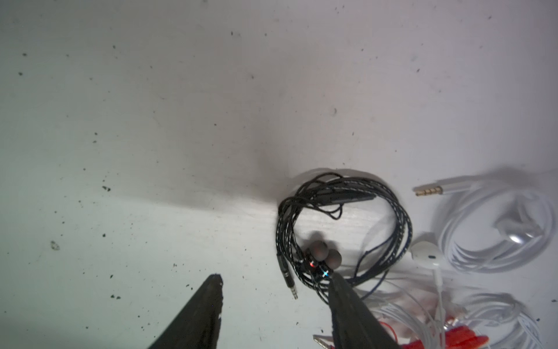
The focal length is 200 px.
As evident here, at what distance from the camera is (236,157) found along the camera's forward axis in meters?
0.12

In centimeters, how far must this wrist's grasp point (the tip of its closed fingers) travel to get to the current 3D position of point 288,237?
3.6

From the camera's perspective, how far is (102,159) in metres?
0.12

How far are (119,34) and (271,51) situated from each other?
75 mm

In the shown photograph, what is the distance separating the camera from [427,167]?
11.8 centimetres

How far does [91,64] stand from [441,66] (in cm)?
18.0

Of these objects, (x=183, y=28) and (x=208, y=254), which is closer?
(x=183, y=28)

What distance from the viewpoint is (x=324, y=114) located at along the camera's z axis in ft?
0.35

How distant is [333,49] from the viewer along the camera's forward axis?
3.88 inches

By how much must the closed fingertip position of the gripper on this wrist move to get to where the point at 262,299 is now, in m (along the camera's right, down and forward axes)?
(-0.010, 0.043, 0.057)

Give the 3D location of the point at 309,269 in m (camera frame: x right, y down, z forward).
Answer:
(0.022, 0.060, 0.129)

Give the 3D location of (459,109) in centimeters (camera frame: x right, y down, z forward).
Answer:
(10.1, -3.2, 10.7)

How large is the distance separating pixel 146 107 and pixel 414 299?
0.22 meters

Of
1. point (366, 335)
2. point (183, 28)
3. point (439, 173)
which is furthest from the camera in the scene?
point (439, 173)

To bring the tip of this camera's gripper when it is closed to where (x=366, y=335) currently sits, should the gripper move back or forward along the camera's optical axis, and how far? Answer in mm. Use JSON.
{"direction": "back", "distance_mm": 35}

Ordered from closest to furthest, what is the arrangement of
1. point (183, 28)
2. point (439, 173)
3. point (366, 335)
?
point (366, 335) < point (183, 28) < point (439, 173)

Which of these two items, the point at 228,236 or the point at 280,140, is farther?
the point at 228,236

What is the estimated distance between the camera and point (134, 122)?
11.0cm

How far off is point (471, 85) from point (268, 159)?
0.375 feet

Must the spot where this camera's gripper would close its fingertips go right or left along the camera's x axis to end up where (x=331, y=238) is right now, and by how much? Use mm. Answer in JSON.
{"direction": "right", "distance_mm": 38}

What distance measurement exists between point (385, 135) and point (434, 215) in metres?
0.07

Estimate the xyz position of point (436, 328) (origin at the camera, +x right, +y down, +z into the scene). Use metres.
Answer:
(0.112, 0.102, 0.136)

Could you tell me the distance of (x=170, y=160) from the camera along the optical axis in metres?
0.12

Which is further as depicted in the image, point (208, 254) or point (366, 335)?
point (208, 254)

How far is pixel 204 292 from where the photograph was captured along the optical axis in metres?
0.08

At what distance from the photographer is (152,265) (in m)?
0.14

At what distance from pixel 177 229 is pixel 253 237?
51mm
